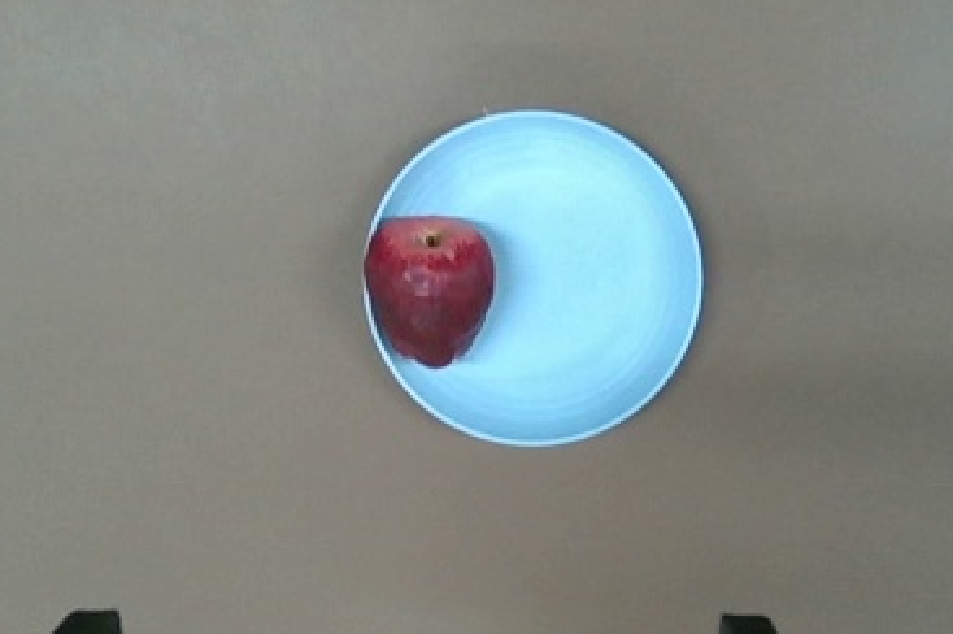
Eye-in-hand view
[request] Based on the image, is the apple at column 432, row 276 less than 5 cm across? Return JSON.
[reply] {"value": false}
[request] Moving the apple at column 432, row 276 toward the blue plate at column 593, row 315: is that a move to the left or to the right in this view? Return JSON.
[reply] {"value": "right"}
